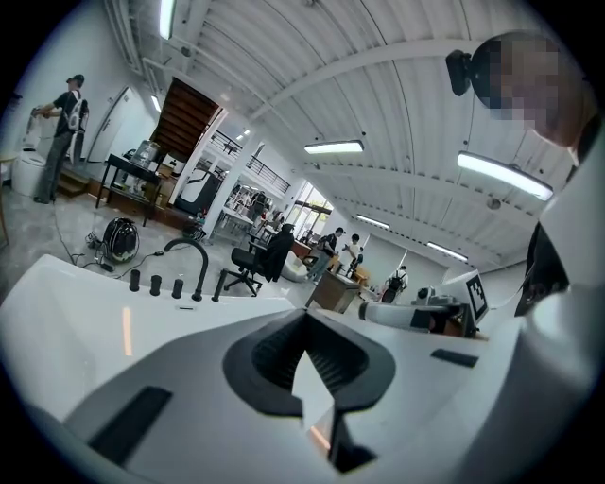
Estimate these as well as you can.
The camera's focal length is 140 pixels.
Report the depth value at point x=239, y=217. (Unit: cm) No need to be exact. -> 277 centimetres.
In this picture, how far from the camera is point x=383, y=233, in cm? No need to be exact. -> 443 centimetres.
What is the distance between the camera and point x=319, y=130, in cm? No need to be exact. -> 207 centimetres.
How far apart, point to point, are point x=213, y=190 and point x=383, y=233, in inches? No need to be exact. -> 199 inches.
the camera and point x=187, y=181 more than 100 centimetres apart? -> Yes.
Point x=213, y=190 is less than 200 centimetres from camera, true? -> No.
